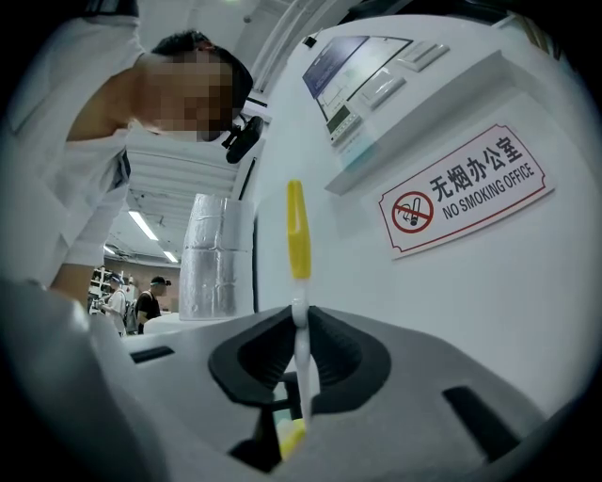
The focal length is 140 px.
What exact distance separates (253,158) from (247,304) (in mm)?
1381

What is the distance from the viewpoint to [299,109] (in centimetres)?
60.9

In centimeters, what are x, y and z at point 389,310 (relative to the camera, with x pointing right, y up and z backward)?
(13.6, -11.4, -19.1)

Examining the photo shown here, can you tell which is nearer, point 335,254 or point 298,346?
point 298,346

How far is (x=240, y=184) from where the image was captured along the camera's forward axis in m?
1.696

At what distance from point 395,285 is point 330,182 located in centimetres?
22.9

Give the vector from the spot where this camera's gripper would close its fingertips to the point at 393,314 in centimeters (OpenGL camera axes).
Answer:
(14.7, -6.6, -7.8)

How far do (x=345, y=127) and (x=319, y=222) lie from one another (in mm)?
231

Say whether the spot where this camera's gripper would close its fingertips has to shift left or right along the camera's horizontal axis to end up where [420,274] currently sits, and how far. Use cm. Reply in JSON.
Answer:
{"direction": "right", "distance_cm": 17.2}

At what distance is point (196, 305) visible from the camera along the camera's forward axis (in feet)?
1.679

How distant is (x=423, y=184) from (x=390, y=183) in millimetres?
59

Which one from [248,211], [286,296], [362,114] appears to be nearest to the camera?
[362,114]

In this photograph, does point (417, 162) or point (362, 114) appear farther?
point (362, 114)

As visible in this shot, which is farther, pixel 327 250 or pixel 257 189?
pixel 257 189

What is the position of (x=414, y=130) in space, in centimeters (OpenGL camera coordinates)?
(18.1, 17.7, -16.3)

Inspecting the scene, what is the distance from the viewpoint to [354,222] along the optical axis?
280 millimetres

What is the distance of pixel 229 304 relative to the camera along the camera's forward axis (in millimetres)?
596

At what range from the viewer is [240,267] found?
690 mm

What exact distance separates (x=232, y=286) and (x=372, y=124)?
777 millimetres

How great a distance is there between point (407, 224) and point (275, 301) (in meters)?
0.505

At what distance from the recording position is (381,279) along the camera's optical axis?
0.215 metres

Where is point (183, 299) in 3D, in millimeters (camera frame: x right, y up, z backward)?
(-531, -272, -492)

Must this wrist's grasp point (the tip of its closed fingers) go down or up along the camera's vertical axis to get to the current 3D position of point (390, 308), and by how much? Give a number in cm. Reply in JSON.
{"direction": "down", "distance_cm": 5.7}

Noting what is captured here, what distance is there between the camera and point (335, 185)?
29.4cm

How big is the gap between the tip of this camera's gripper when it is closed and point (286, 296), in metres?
0.384

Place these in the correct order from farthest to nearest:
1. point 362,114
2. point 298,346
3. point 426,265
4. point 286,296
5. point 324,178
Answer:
point 286,296 → point 324,178 → point 362,114 → point 426,265 → point 298,346

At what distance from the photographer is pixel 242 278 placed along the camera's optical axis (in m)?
0.675
